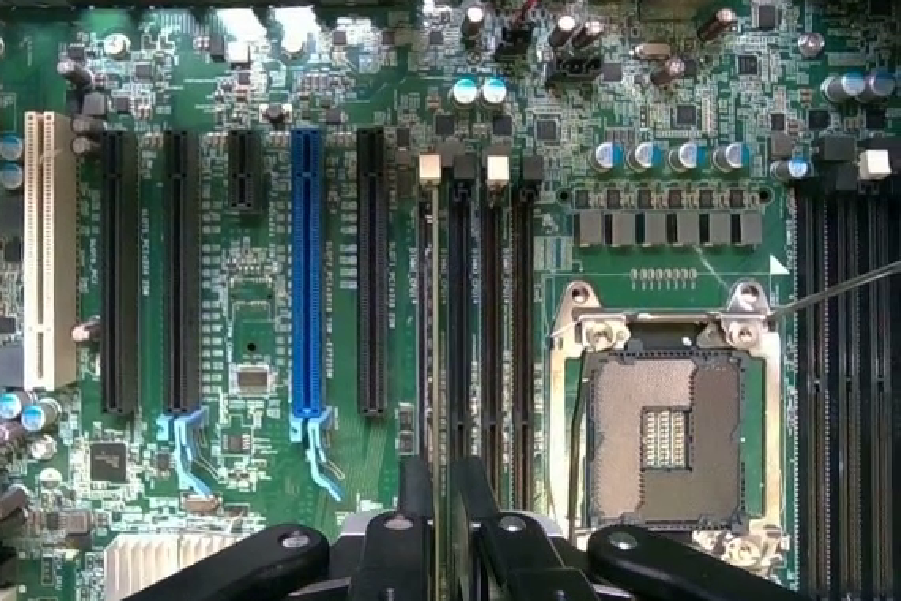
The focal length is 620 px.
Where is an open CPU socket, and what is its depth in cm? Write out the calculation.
Location: (664, 432)
Edges: (550, 429), (781, 427)
Span in the image = sqrt((781 - 550)^2 + (429 - 427)^2) = 231 px
Real span ≈ 7.6 cm
Depth = focal length * real span / span in the image = 620 * 7.6 / 231 = 20.4 cm
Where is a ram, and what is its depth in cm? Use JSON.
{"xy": [435, 362], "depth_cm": 19.9}
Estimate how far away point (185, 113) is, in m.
0.20
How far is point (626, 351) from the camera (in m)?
0.20
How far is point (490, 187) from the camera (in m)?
0.19
